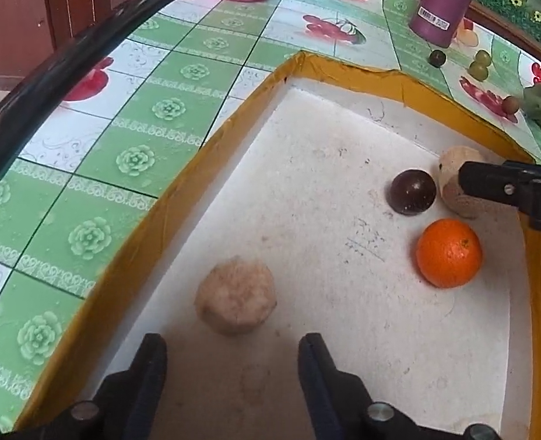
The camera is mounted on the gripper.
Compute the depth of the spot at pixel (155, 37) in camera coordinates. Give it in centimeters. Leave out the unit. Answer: 25.9
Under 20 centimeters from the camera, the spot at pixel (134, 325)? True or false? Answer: true
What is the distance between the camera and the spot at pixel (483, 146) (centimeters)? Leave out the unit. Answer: 21.5
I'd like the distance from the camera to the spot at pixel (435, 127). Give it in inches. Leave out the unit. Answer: 8.8
